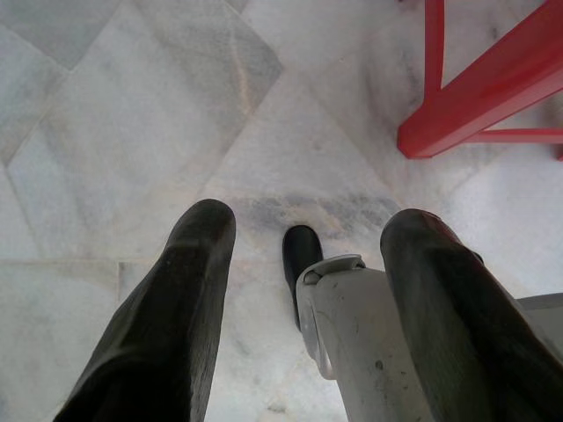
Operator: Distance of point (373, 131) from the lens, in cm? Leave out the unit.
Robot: 64.9
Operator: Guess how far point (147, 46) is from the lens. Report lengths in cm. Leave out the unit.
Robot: 65.8
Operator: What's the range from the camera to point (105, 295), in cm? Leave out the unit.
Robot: 65.9
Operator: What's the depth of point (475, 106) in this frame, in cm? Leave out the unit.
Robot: 43.2
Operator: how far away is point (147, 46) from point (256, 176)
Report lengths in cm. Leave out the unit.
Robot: 31.7
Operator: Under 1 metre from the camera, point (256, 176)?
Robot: Yep
